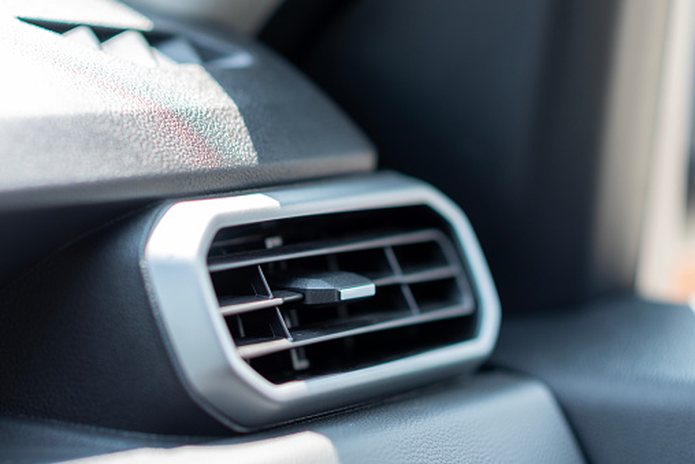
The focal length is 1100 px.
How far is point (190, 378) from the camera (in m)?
0.411
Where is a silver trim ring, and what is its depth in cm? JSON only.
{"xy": [214, 337], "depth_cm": 40.8}
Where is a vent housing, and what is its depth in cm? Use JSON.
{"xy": [319, 296], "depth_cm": 44.2}
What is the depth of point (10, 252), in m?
0.423
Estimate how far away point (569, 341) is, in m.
0.553
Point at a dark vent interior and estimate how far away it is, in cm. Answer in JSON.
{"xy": [348, 319], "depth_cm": 47.4}
